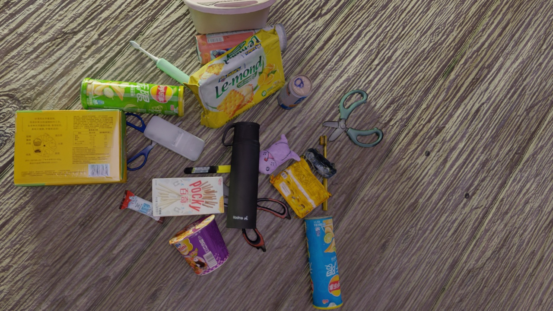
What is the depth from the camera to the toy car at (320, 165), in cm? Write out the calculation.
Edges: (305, 152), (334, 175)
Physical size parallel to the image plane ≈ 9.0 cm
Size in pixels = √((334 − 305)² + (175 − 152)²) = 37 px
Focal length ≈ 400 px
Depth = focal length × physical size ÷ size in pixels = 400 × 9.0 ÷ 37 = 97.3 cm
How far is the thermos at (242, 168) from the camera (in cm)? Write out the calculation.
Edges: (240, 121), (244, 228)
Physical size parallel to the image plane ≈ 24.7 cm
Size in pixels = √((244 − 240)² + (228 − 121)²) = 107 px
Depth = focal length × physical size ÷ size in pixels = 400 × 24.7 ÷ 107 = 92.3 cm
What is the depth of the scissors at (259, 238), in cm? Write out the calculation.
Edges: (223, 198), (291, 218)
Physical size parallel to the image plane ≈ 16.7 cm
Size in pixels = √((291 − 223)² + (218 − 198)²) = 71 px
Depth = focal length × physical size ÷ size in pixels = 400 × 16.7 ÷ 71 = 94.1 cm
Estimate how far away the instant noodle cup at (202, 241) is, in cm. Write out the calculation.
Edges: (170, 244), (214, 215)
Physical size parallel to the image plane ≈ 11.7 cm
Size in pixels = √((214 − 170)² + (244 − 215)²) = 53 px
Depth = focal length × physical size ÷ size in pixels = 400 × 11.7 ÷ 53 = 88.3 cm
